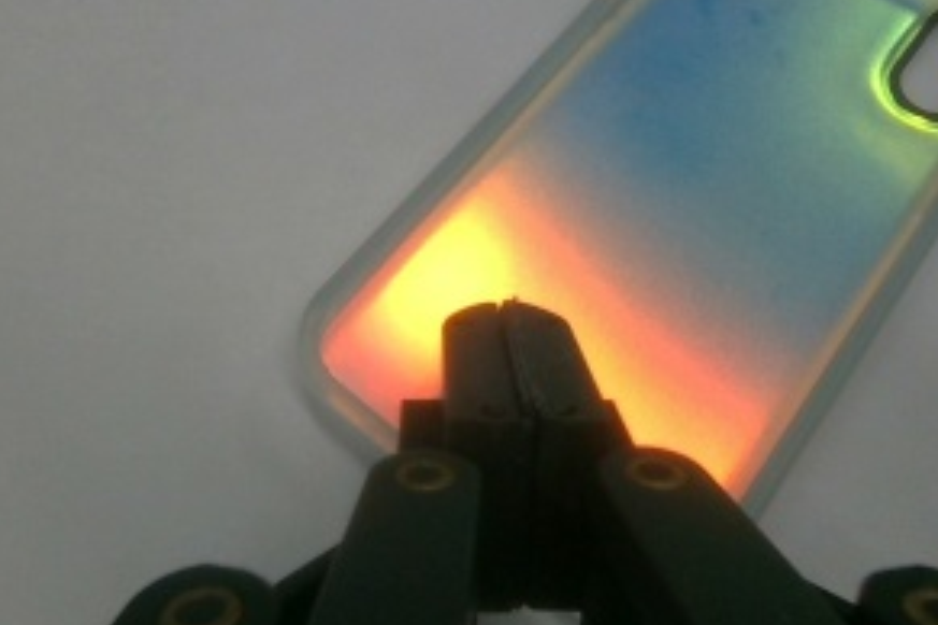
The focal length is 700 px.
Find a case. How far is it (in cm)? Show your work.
Pixel: (752, 169)
Edges: (511, 93), (877, 328)
Span in pixels = sqrt((877 - 511)^2 + (328 - 93)^2) = 435 px
Real span ≈ 8.0 cm
Depth = focal length * real span / span in pixels = 700 * 8.0 / 435 = 12.9 cm
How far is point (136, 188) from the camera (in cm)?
13.3
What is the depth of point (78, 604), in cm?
11.0
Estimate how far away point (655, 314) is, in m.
0.13
